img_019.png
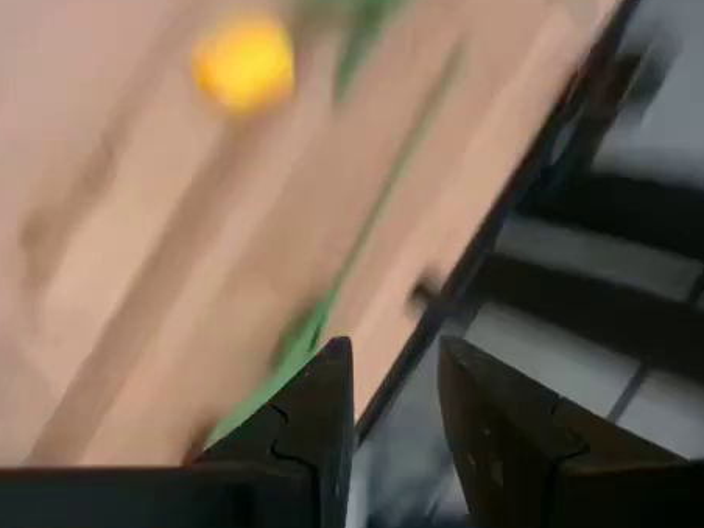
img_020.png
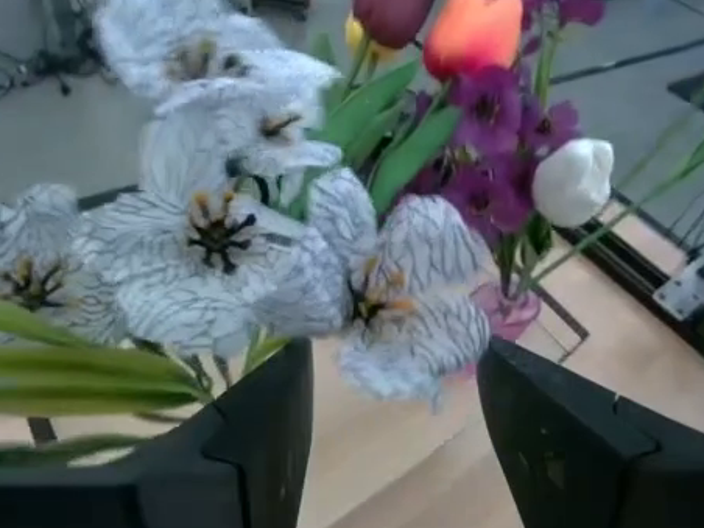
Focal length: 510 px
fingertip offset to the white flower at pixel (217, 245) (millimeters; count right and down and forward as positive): -38, -21, 10
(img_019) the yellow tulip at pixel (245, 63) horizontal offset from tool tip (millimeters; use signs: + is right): -59
